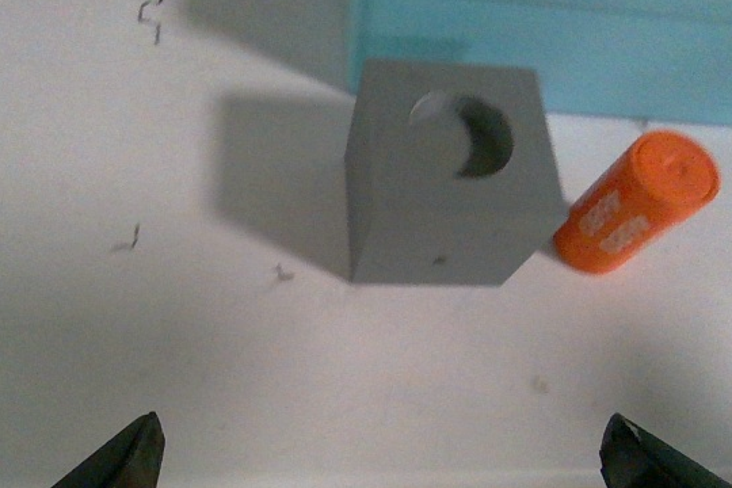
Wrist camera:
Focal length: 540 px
Query: Estimate how far the orange cylinder near (x=664, y=176) sits to the left or right of the gripper tips. Measure in mm. Tell me briefly.
Result: Roughly 158 millimeters right for the orange cylinder near (x=664, y=176).
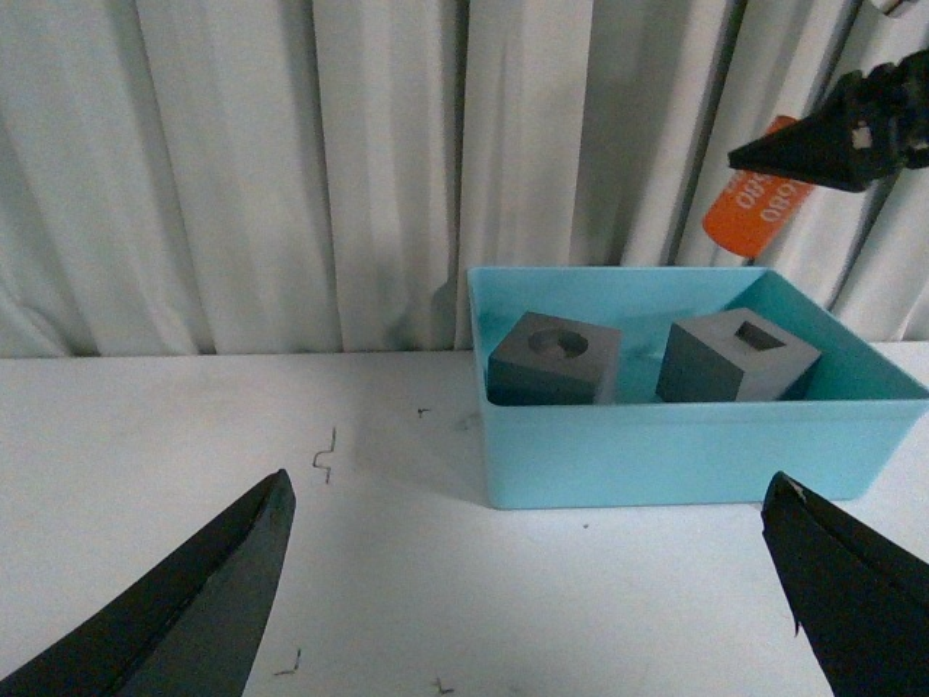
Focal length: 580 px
Query: Estimate how far the box near (x=636, y=450) sits to the left or right of the gripper tips. Measure in mm. Tell me briefly.
Result: Roughly 111 millimeters right for the box near (x=636, y=450).
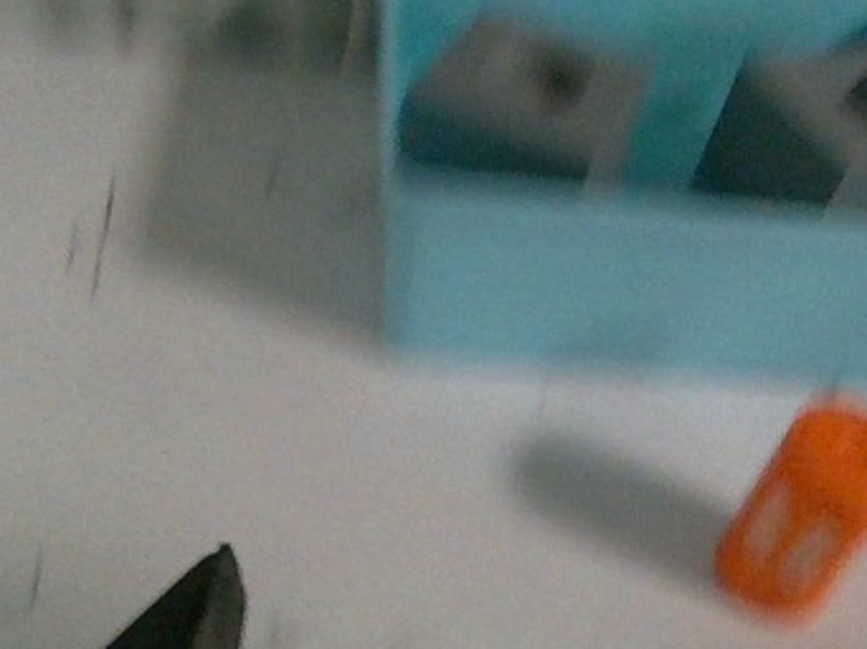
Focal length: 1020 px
Query: Estimate how far the orange cylinder near (x=842, y=475) sits to the left or right of the gripper tips. Measure in mm. Tell me briefly.
Result: Roughly 112 millimeters right for the orange cylinder near (x=842, y=475).
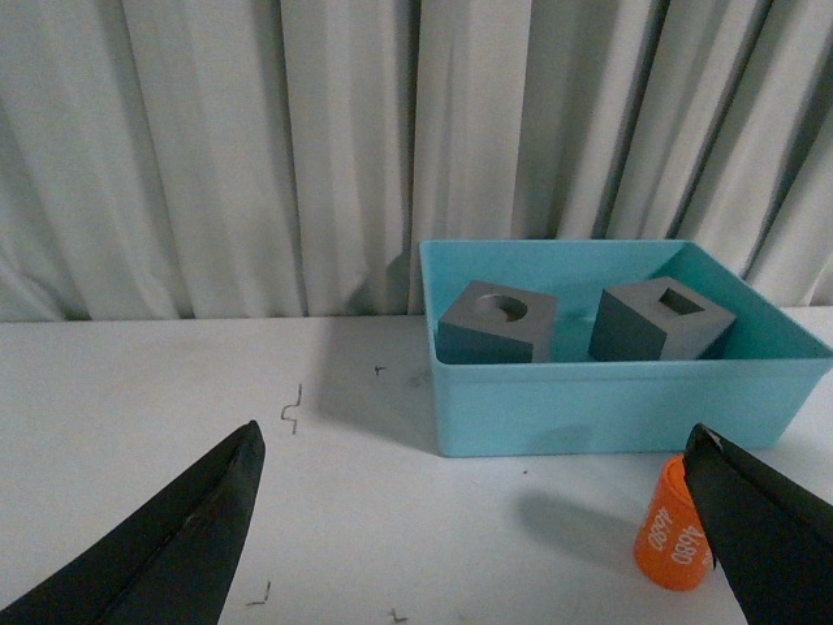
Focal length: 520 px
Query: Estimate how far the box near (x=570, y=404) sits to the left or right of the gripper tips. Measure in mm. Tell me briefly.
Result: Roughly 111 millimeters right for the box near (x=570, y=404).
